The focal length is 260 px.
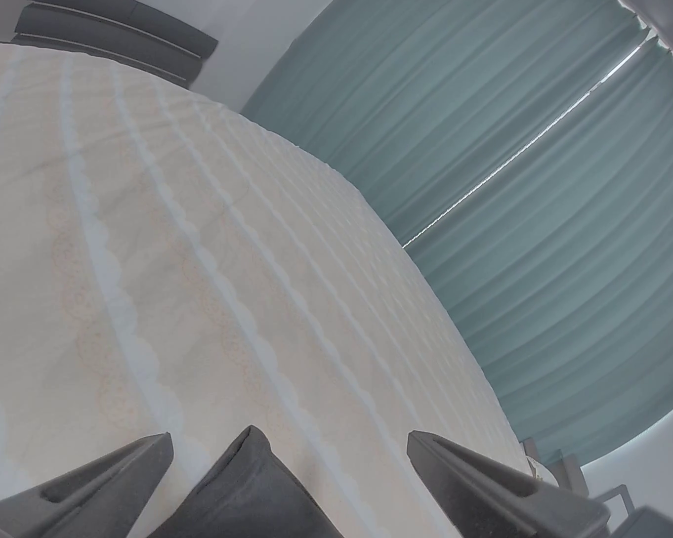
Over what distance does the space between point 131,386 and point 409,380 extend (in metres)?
0.317

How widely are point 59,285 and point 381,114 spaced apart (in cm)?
167.8

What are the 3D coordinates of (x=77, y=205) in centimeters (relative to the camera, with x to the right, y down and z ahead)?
(-15.8, -4.8, 11.1)

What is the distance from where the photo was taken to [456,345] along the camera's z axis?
0.763 m

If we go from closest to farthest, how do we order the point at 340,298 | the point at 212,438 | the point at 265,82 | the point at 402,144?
1. the point at 212,438
2. the point at 340,298
3. the point at 402,144
4. the point at 265,82

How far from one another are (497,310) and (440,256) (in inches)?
15.92

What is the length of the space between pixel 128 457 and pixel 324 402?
0.480ft

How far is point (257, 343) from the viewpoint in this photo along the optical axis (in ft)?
0.534

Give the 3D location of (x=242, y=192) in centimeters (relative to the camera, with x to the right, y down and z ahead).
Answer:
(-10.9, -9.5, 29.3)

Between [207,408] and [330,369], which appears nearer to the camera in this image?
[207,408]

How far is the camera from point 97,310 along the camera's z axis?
0.299 ft

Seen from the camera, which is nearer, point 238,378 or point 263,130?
point 238,378

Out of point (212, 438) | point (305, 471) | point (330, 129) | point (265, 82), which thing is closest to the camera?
point (212, 438)

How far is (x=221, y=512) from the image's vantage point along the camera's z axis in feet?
0.235

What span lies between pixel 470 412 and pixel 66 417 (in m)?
0.630

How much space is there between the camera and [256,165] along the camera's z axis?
39.5 centimetres

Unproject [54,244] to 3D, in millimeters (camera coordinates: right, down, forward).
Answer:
(-148, -21, 88)

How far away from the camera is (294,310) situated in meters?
0.221

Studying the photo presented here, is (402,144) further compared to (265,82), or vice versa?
(265,82)

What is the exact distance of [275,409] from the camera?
0.455 feet

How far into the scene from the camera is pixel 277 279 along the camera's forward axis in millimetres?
231

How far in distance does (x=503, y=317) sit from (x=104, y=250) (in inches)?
59.12

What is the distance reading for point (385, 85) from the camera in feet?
4.603
